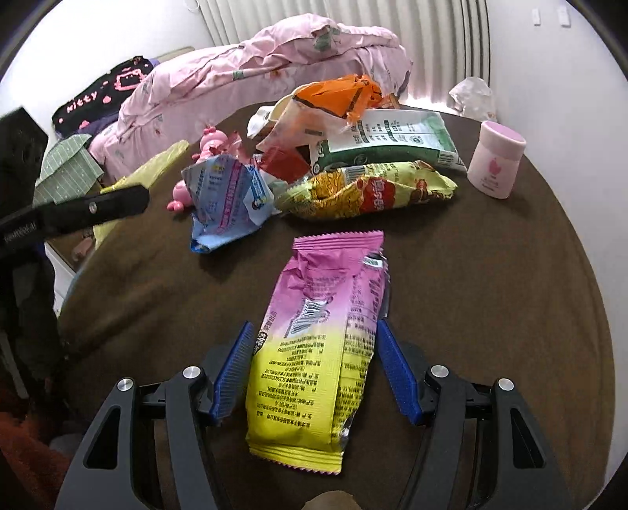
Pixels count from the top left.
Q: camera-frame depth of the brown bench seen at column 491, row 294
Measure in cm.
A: 12.6 cm
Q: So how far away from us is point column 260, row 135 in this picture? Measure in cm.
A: 22.2 cm
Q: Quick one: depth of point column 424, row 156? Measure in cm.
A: 19.8 cm
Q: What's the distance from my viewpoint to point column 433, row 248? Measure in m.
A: 0.154 m
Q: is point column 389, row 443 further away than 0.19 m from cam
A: No
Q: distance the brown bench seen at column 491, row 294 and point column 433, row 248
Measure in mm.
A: 52 mm
